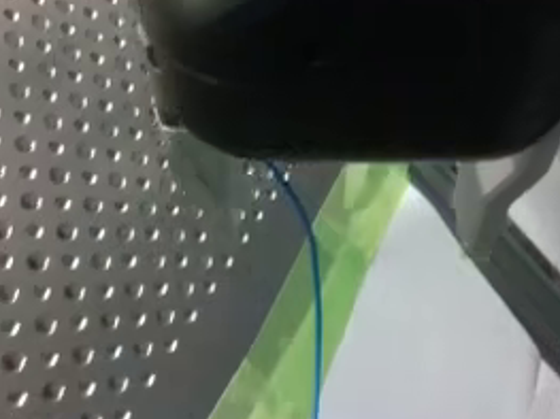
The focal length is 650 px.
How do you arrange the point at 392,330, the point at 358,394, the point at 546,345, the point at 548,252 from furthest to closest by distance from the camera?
the point at 548,252
the point at 546,345
the point at 392,330
the point at 358,394

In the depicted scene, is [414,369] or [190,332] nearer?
[190,332]

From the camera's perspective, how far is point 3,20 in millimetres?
315

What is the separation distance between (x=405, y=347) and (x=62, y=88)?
25.7 cm

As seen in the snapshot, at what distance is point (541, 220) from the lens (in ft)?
1.976

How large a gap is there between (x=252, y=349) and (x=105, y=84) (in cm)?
15.8

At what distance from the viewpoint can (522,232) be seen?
0.568m

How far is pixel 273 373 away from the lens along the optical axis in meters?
0.339

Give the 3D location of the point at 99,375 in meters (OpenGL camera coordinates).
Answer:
(-0.077, -0.071, -0.280)

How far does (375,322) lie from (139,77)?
20.4 centimetres

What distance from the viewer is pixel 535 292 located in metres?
0.554

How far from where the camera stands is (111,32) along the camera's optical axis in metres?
0.355

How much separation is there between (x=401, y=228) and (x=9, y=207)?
262mm

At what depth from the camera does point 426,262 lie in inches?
18.07

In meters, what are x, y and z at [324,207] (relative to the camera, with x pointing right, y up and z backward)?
(0.029, 0.001, -0.411)

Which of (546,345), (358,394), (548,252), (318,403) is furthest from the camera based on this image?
(548,252)

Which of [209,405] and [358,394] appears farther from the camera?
[358,394]

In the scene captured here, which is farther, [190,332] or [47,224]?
[190,332]

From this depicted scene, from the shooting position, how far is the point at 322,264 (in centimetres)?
39.2

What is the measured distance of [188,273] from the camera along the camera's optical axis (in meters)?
0.327

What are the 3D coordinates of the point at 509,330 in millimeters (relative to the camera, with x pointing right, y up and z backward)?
(181, -95, -503)

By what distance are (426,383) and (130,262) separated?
21.6 centimetres

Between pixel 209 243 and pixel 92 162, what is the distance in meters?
0.072
